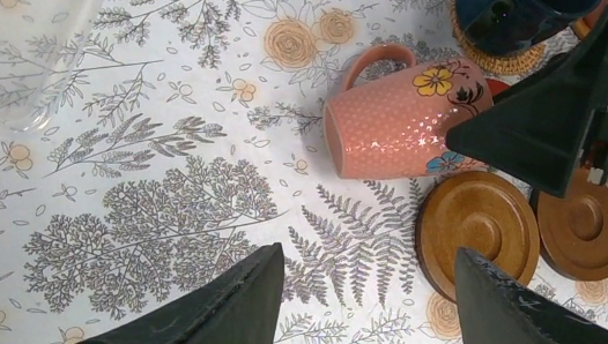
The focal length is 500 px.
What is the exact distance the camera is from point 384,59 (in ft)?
1.302

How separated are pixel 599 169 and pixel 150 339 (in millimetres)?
258

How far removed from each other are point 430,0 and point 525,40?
0.294ft

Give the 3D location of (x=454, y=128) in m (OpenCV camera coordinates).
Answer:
(0.093, -0.027, 0.296)

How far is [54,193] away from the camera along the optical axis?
0.328 meters

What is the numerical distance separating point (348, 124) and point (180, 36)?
0.138 metres

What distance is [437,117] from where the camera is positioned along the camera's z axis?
0.311 metres

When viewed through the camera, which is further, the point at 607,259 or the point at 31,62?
the point at 607,259

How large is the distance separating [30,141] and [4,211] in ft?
0.148

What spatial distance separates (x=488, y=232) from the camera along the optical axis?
15.10 inches

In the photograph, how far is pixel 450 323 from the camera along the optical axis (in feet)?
1.203

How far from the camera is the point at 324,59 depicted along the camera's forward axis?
387 mm

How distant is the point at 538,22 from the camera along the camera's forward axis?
0.347m

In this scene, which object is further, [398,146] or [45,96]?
[45,96]

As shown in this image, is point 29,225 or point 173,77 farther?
point 173,77

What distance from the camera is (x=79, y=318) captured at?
0.317m

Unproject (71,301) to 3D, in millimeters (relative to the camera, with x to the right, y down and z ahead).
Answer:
(-139, 79, 318)

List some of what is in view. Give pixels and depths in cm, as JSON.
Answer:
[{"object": "woven tan coaster", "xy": [516, 62], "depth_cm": 42.3}, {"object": "pink cup", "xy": [391, 126], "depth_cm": 31.3}]
